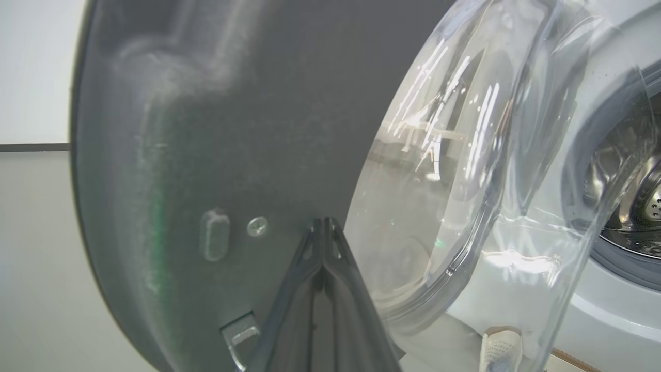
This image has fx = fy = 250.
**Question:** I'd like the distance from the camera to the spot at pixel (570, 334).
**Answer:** 40.4 centimeters.

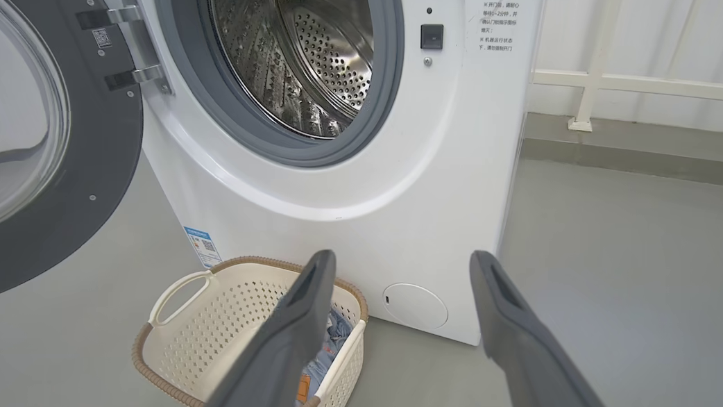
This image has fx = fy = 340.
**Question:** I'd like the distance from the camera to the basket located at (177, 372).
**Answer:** 49.0 centimeters.

